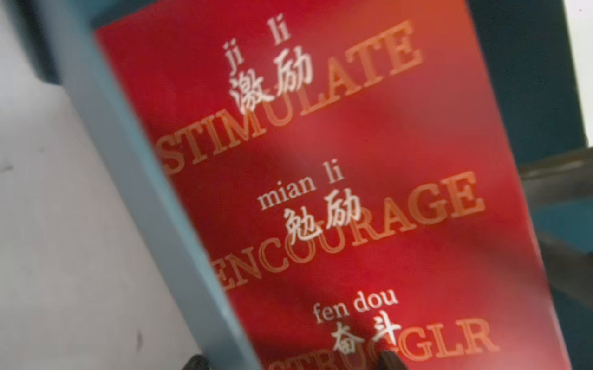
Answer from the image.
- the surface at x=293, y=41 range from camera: 8.1 cm
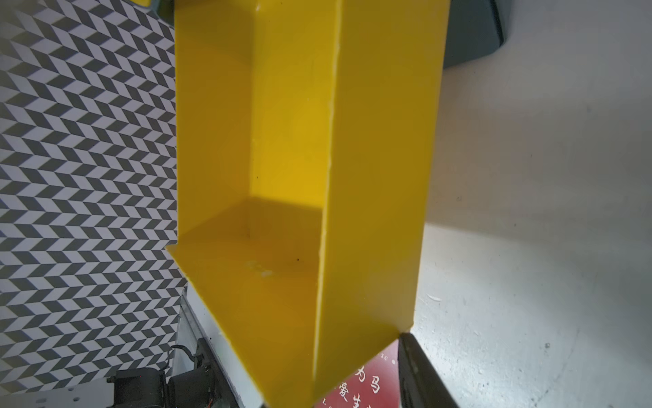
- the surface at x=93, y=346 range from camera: 52.5 cm
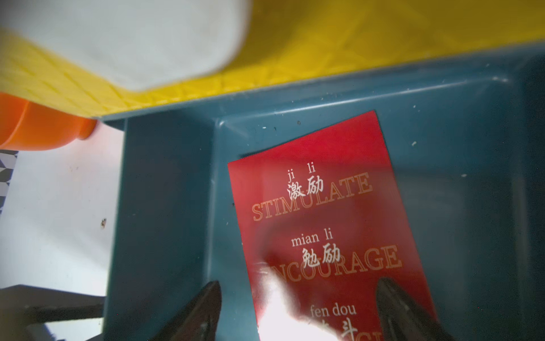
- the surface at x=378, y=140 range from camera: 10.8 cm
